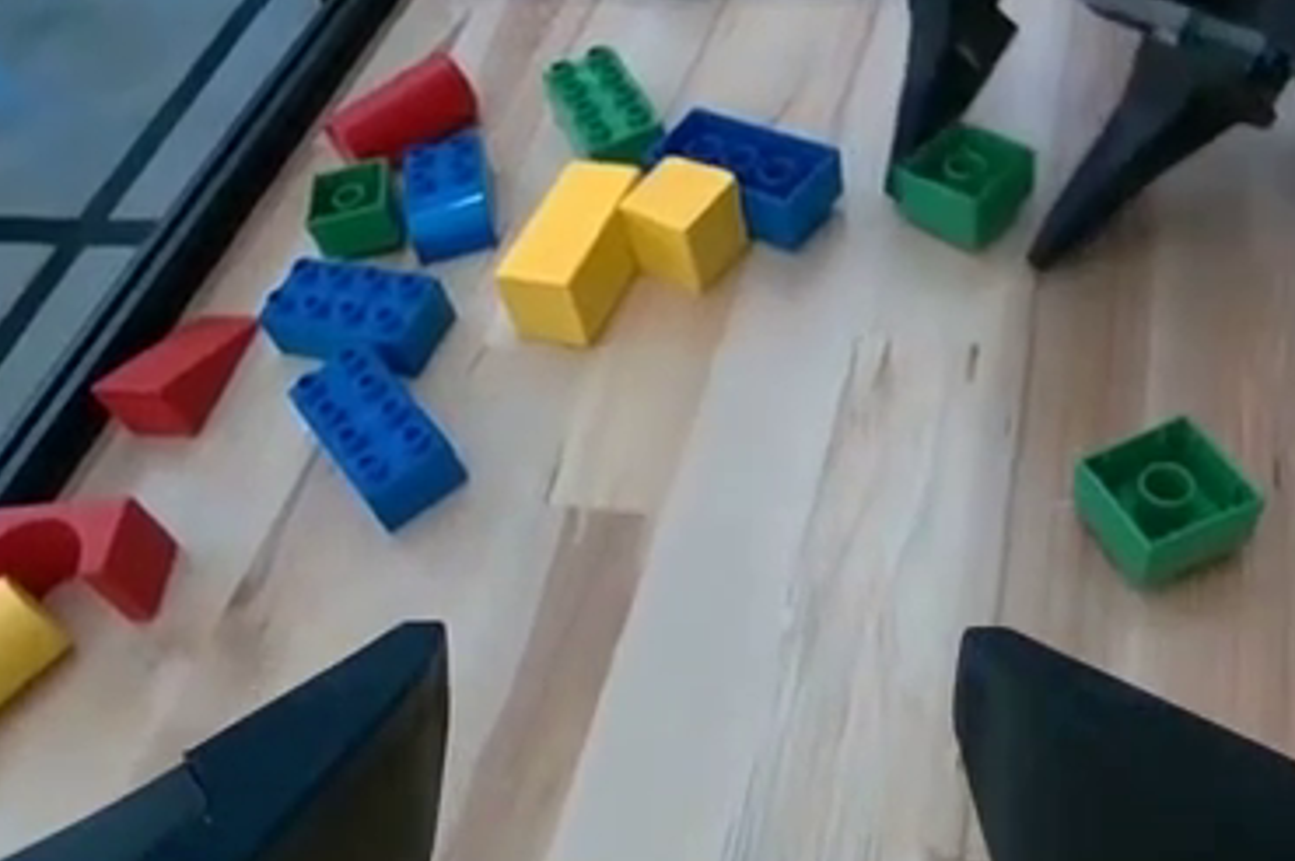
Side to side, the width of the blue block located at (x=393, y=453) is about 3.2cm.
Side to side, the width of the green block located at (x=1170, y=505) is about 3.7cm.
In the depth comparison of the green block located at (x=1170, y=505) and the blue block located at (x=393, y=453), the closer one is the green block.
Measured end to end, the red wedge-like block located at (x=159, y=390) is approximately 5.8cm.
